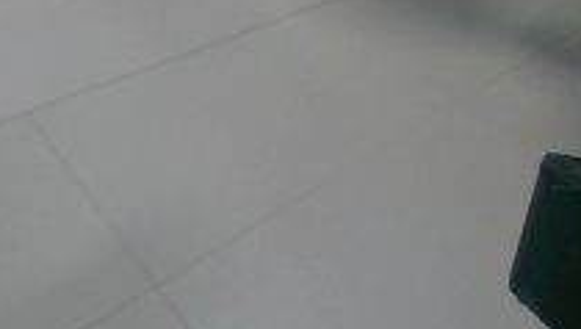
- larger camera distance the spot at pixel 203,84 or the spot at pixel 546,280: The spot at pixel 203,84.
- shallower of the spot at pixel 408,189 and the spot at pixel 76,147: The spot at pixel 76,147.
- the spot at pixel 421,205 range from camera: 11.7 inches.
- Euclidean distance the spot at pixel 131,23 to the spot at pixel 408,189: 6.1 inches.
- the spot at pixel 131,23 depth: 11.6 inches.
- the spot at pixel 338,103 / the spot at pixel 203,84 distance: 2.8 inches.
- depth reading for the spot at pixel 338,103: 12.5 inches.
